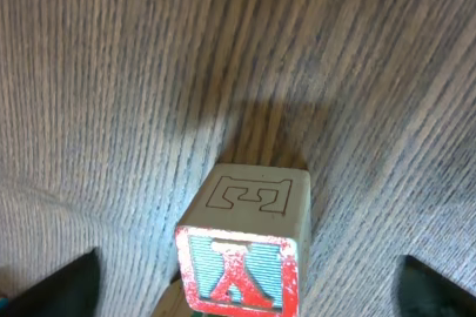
From the look of it, the cube at pixel (243, 227) is 8.8 centimetres from the camera.
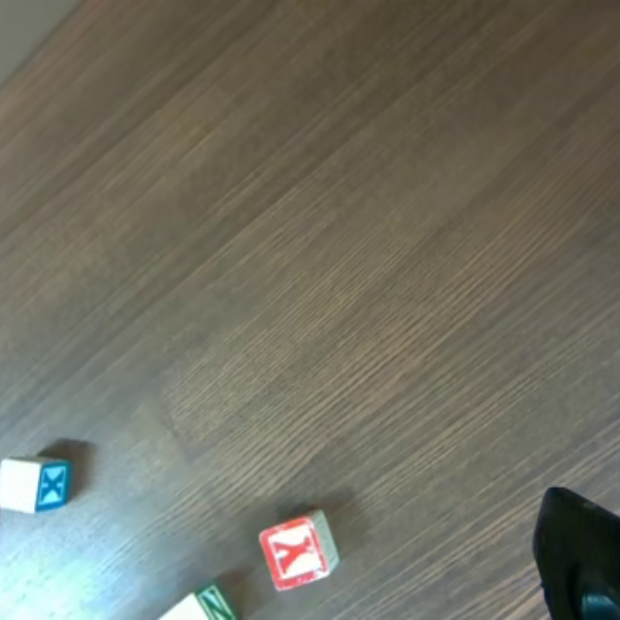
From the look of it, the dog-picture cube at pixel (33, 479) is 34.2 centimetres from the camera.
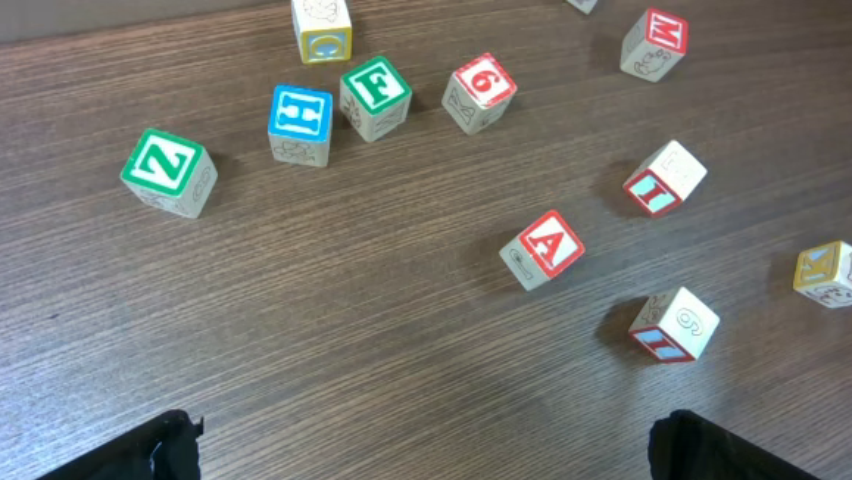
From the look of it, the green-faced cube at pixel (375, 90) is 25.8 centimetres from the camera.
